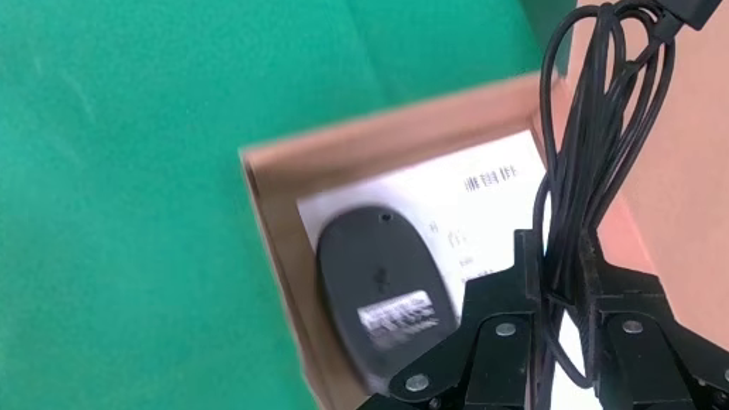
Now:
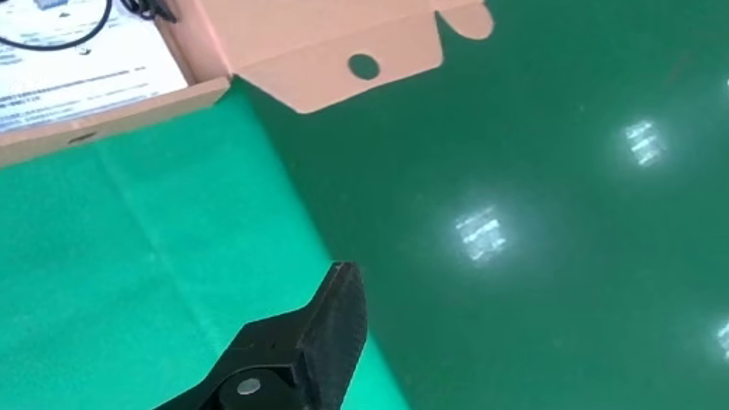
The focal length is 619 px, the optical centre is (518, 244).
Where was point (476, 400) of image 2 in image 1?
out of view
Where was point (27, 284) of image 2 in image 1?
out of view
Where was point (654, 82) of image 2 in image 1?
out of view
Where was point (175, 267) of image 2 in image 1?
out of view
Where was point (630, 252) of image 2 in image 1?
out of view
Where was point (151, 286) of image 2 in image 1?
out of view
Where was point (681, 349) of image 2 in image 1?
out of view
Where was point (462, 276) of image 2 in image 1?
out of view
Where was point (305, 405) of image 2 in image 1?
on the gripper
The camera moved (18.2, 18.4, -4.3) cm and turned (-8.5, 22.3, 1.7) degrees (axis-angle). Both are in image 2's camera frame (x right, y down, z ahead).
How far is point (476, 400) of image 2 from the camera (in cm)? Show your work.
Match in image 1: out of view, so can't triangulate
Depth ≈ 55.5 cm
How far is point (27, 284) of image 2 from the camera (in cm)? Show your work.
Match in image 1: out of view, so can't triangulate
Depth ≈ 36.6 cm
